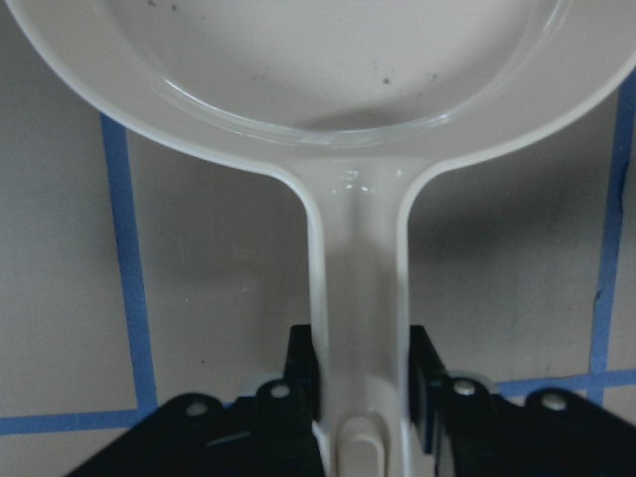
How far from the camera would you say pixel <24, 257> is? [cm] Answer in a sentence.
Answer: Relative to the camera, pixel <24, 257> sits at a depth of 21.4 centimeters.
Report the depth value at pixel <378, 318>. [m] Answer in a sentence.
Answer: The distance between the lens and pixel <378, 318> is 0.138 meters.
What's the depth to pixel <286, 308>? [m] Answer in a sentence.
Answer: In camera coordinates, pixel <286, 308> has a depth of 0.232 meters.
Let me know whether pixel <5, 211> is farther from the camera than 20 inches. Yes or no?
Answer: no
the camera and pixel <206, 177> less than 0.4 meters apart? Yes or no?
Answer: yes
